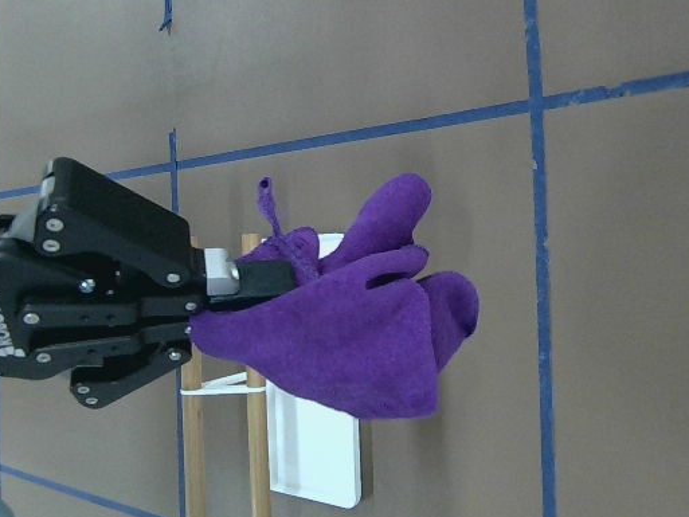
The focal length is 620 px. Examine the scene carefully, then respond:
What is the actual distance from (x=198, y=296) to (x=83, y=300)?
0.04m

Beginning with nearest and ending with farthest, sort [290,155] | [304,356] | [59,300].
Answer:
[59,300]
[304,356]
[290,155]

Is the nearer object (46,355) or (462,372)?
(46,355)

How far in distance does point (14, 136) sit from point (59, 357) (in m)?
0.77

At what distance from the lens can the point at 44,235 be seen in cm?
20.4

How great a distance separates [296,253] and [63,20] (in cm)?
71.0

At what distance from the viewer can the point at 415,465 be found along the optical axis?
525 millimetres

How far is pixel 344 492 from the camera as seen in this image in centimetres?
56.3

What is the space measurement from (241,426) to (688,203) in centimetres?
45.4

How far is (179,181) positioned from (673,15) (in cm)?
49.3

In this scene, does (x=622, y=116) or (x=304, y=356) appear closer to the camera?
(x=304, y=356)

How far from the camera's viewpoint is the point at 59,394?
0.83 meters

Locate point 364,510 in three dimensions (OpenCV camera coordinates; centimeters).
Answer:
(1.8, 22.4, 55.5)

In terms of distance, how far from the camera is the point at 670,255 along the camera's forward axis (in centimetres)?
41.2

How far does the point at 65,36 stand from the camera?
0.81m

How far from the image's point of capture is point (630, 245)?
42.6 centimetres

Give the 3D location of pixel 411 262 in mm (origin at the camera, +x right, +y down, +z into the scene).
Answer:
(29, 2, 268)

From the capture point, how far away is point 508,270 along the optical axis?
47.5cm

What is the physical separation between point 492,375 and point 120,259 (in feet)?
1.12

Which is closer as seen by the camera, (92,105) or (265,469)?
(265,469)

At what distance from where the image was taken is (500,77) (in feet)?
1.55

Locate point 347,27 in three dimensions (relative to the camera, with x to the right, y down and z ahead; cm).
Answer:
(0.2, -20.7, 55.2)

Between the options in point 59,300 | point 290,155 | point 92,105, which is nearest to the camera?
point 59,300
